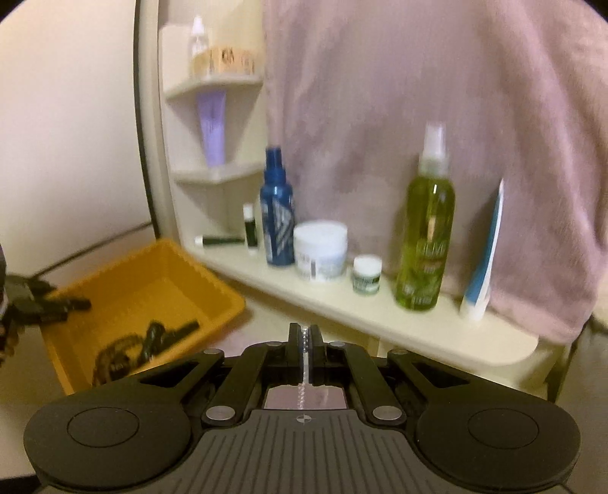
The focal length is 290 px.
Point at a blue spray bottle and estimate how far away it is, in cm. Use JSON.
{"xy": [275, 192], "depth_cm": 34.7}
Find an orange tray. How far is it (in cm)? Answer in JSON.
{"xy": [157, 284], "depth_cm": 47.3}
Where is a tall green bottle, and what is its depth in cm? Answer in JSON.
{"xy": [431, 199], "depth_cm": 24.0}
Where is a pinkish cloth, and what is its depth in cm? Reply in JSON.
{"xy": [478, 60], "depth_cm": 18.0}
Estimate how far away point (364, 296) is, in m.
0.316
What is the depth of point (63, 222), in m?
0.449
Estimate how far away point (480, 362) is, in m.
0.217
